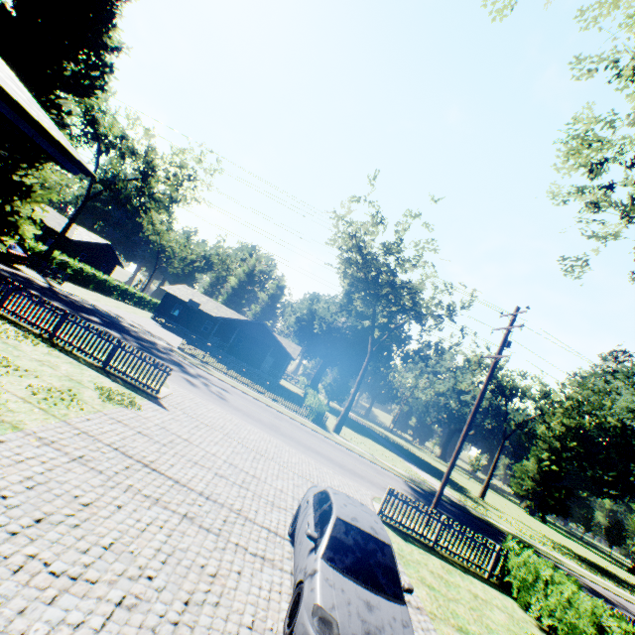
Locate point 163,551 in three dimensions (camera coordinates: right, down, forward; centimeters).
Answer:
(-260, 394, 535)

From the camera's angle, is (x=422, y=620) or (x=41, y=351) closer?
(x=422, y=620)

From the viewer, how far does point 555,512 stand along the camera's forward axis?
58.8m

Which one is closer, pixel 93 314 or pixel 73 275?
pixel 93 314

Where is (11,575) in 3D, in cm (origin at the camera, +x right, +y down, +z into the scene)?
(-364, 308, 378)

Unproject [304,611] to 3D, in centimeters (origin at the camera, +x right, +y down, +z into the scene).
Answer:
(-20, 436, 471)

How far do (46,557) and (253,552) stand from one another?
145 inches

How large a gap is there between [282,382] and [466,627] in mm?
51071

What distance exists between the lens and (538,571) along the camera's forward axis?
11.4 meters

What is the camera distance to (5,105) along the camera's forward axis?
7.57 ft

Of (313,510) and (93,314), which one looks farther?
(93,314)

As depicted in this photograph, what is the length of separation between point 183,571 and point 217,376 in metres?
21.1

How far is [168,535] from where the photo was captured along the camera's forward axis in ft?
18.9

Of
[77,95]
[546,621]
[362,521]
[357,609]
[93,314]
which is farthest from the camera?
[93,314]

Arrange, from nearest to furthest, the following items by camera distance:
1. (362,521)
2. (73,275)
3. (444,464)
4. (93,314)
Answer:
(362,521) < (93,314) < (73,275) < (444,464)

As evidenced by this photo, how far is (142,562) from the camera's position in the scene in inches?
194

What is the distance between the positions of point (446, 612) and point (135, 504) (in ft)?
27.4

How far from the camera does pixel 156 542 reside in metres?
5.46

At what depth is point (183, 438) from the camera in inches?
407

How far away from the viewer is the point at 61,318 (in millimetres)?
13125

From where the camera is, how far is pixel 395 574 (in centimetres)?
583

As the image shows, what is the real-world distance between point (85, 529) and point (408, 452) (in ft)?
180

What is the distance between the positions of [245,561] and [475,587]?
31.6ft
